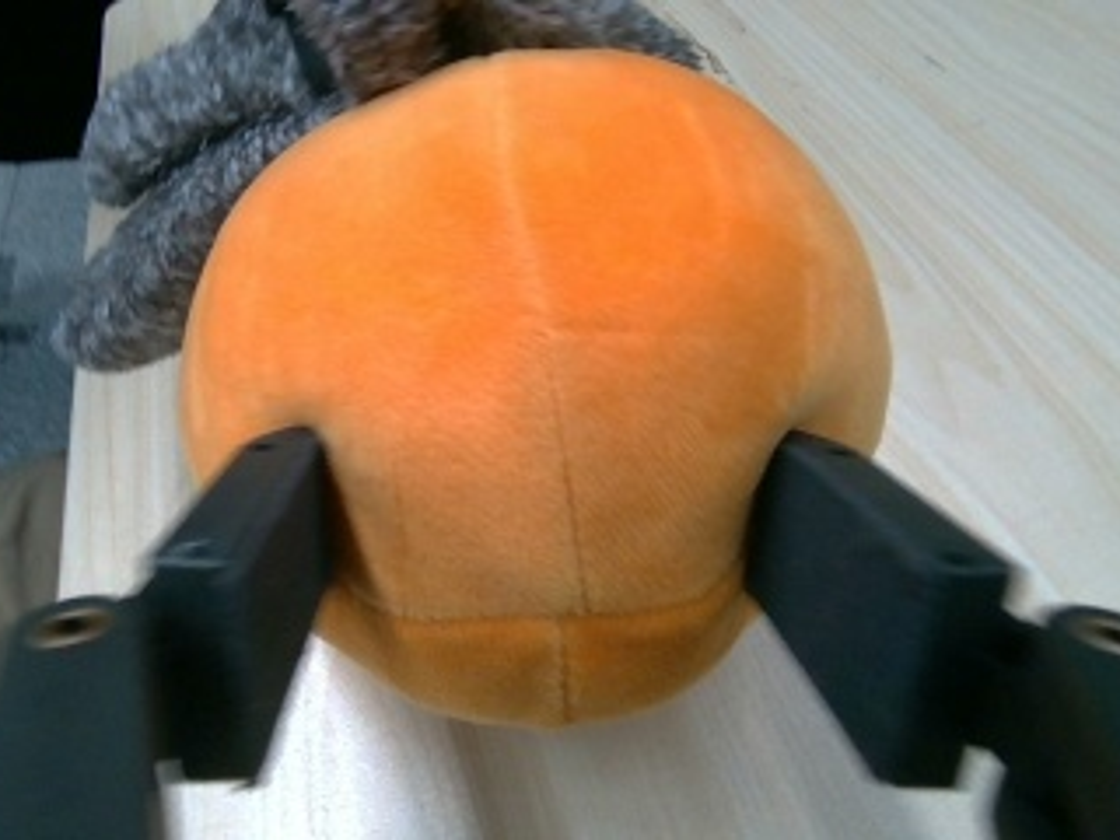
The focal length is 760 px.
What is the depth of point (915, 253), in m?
0.243
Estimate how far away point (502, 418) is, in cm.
8.0
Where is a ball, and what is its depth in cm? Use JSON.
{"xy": [530, 316], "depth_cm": 7.9}
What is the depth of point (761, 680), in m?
0.166
